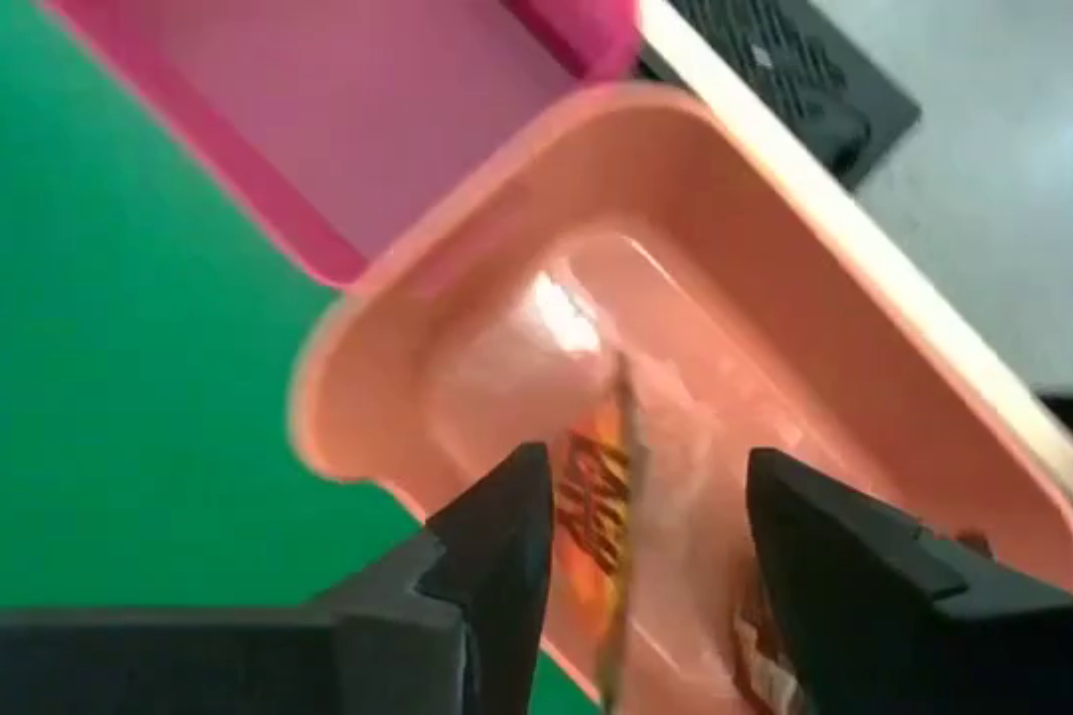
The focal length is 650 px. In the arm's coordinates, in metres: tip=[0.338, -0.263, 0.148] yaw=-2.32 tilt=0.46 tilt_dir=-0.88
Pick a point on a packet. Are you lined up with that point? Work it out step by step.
Packet: pixel (605, 505)
Spot straight below the gripper: (613, 452)
Offset right in the image ≈ -0.003 m
Offset up in the image ≈ -0.015 m
Image right, in the arm's axes = (cos(yaw), sin(yaw)) = (cos(-2.32), sin(-2.32)) = (-0.681, -0.732)
Image up, in the arm's axes = (-sin(yaw), cos(yaw)) = (0.732, -0.681)
Move = offset right × image right + offset up × image up = -0.003 × (-0.681, -0.732) + (-0.015) × (0.732, -0.681) = (-0.009, 0.012) m
New position = tip + move = (0.338, -0.263) + (-0.009, 0.012) = (0.329, -0.251) m
Length of the move = √((-0.009)² + 0.012²) = 0.015 m
Lined up (within 0.02 m)? 0.015 < 0.02, so yes
